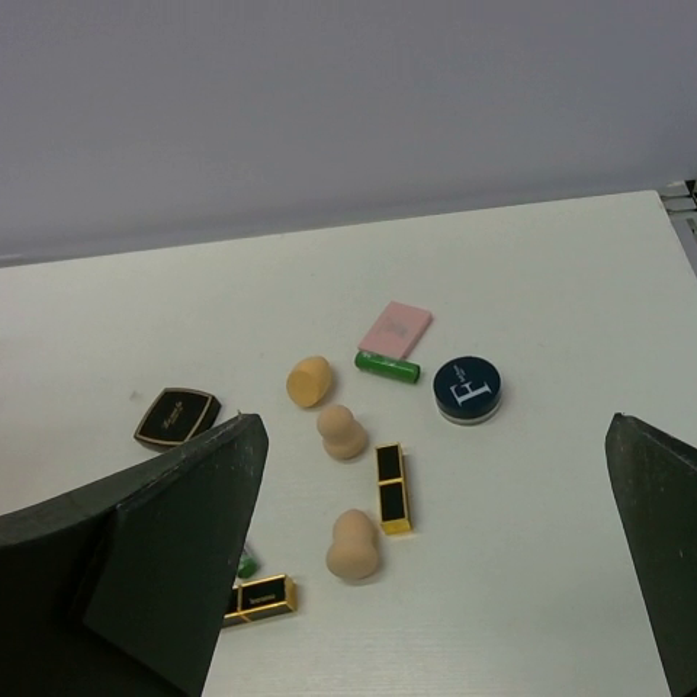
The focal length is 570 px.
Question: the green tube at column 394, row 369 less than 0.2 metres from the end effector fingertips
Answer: no

